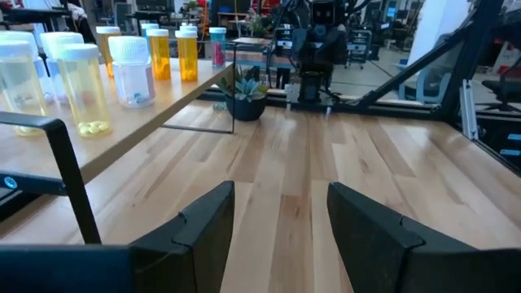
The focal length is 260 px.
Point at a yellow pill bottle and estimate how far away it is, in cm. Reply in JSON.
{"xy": [78, 65], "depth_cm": 16.9}
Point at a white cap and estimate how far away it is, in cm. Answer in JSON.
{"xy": [127, 47], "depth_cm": 22.5}
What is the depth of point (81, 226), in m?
0.155
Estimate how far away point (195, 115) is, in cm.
65.1
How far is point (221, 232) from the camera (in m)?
0.079
